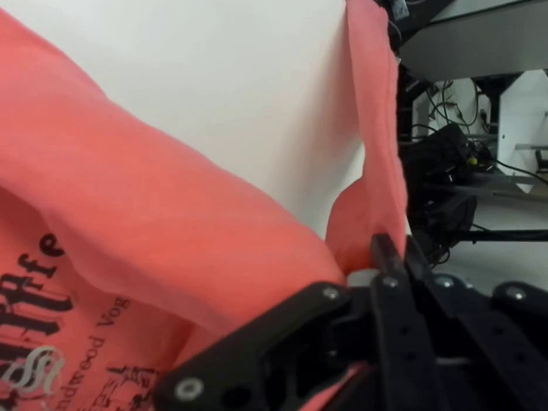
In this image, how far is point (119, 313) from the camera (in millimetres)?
252

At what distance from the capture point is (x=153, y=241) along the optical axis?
158 millimetres

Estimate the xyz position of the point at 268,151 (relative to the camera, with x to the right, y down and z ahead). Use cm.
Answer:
(-0.3, -3.6, 28.5)

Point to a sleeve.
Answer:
[373,113]

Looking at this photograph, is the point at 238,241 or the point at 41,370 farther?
the point at 41,370

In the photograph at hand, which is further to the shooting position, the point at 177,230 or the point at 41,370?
the point at 41,370

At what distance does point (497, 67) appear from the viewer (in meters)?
0.951

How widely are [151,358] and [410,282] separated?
0.630 ft

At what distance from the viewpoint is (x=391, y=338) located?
0.092m

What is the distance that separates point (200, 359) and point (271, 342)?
0.016 metres

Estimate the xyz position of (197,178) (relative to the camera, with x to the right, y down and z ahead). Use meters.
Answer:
(-0.031, -0.011, 0.176)

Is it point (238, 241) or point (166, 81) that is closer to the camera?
point (238, 241)

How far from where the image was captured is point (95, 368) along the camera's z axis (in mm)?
249

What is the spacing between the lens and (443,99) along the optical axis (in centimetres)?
114.7

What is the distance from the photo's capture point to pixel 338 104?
30.7 cm

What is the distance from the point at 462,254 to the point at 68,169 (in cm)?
97.1

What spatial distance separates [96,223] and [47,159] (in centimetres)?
3.3

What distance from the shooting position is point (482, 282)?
961 millimetres
